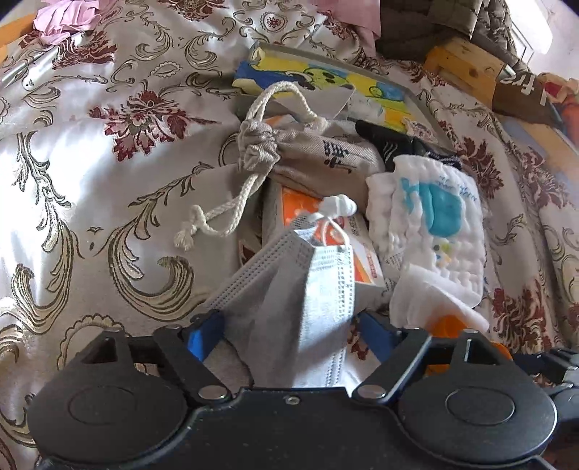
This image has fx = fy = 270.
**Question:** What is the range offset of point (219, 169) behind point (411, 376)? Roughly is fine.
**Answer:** approx. 6 inches

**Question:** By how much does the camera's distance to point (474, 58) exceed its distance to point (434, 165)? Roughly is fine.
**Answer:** approx. 11 inches

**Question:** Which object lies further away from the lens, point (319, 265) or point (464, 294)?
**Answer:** point (464, 294)

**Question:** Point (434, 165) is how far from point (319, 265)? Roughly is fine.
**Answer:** approx. 6 inches

